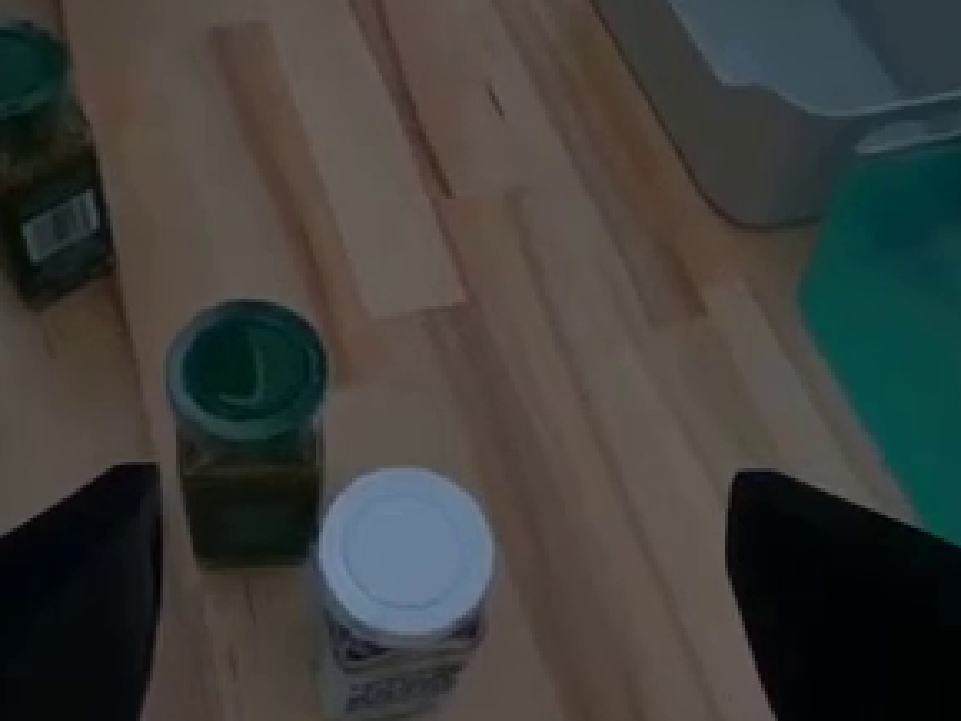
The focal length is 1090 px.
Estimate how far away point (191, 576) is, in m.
0.375
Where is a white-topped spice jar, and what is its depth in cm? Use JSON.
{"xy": [407, 536], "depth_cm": 27.6}
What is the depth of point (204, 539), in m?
0.358
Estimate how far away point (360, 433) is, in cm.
40.9
